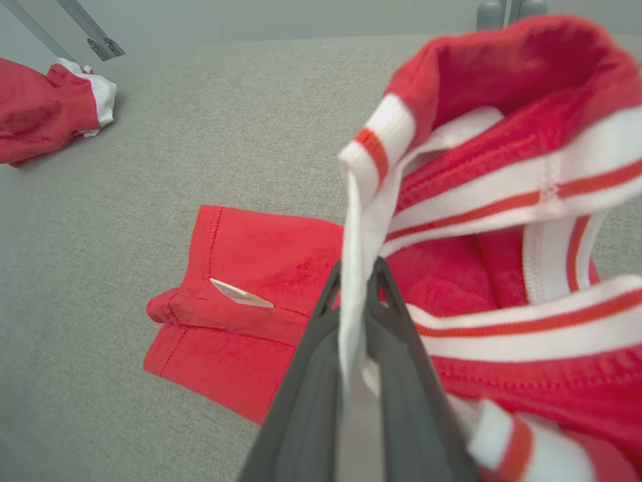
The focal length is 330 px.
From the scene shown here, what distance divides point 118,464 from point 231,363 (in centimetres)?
11.5

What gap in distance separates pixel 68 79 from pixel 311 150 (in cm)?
34.0

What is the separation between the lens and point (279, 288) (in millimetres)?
223

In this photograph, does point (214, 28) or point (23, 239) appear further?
point (214, 28)

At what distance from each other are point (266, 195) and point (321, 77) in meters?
0.147

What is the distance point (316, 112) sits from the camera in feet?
1.001

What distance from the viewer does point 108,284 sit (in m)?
0.293

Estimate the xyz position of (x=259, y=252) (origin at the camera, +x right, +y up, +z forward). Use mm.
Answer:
(-44, -9, 244)

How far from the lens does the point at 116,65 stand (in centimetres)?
50.7

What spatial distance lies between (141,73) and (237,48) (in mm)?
143

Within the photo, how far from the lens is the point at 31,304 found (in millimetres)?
321

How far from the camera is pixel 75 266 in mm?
317

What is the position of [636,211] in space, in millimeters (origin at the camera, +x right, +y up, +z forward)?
(194, 18, 183)

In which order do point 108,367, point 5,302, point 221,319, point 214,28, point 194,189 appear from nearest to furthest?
point 221,319 → point 108,367 → point 194,189 → point 5,302 → point 214,28

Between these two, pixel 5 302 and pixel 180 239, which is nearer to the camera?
pixel 180 239

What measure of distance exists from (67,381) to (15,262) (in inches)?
6.61

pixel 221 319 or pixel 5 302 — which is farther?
pixel 5 302

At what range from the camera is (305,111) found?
31.0cm

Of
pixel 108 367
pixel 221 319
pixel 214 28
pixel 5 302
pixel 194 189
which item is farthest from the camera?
pixel 214 28

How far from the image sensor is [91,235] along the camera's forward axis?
0.326m

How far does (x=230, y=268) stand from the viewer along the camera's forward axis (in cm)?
24.7

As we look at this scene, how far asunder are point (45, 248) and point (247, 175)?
22.9cm

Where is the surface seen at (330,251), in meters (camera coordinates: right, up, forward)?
(0.007, -0.007, 0.220)
